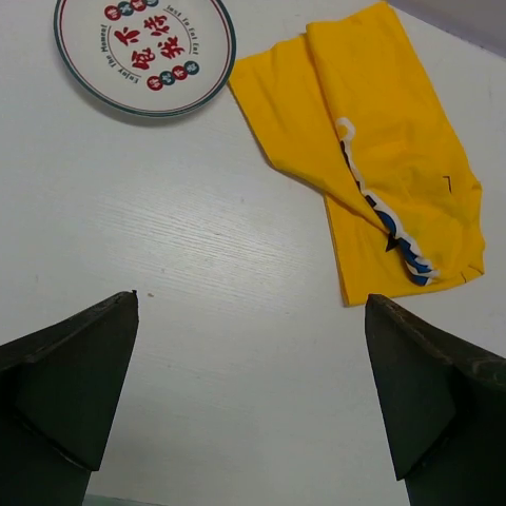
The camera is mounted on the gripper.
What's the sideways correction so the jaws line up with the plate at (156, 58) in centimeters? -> left by 12.4 cm
